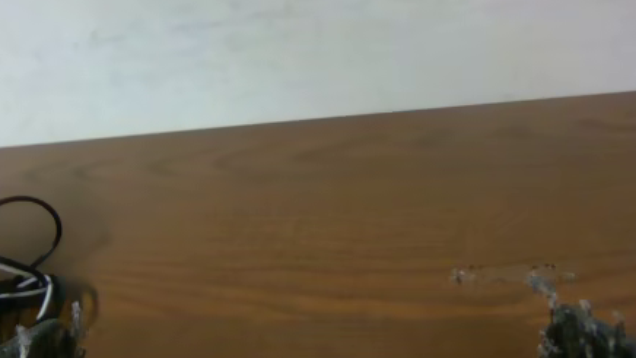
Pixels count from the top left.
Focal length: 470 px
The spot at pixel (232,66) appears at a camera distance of 24.3 inches.
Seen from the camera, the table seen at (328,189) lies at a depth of 18.5 inches.
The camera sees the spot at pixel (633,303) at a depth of 11.9 inches.
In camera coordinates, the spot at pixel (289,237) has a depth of 16.2 inches.
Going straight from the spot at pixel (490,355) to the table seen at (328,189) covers 9.0 inches.
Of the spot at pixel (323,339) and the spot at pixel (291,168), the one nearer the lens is the spot at pixel (323,339).
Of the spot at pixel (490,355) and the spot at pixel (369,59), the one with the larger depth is the spot at pixel (369,59).
